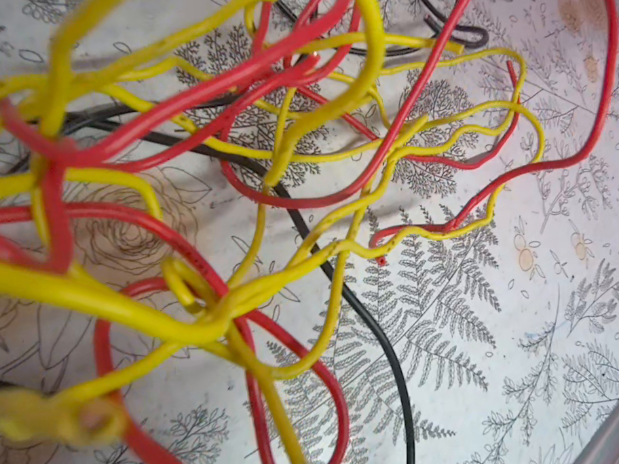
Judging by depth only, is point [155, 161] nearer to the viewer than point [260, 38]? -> yes
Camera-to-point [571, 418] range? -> Looks like 237 millimetres.
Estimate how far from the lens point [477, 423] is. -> Depth: 204 millimetres.
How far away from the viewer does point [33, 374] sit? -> It's about 134 millimetres away.
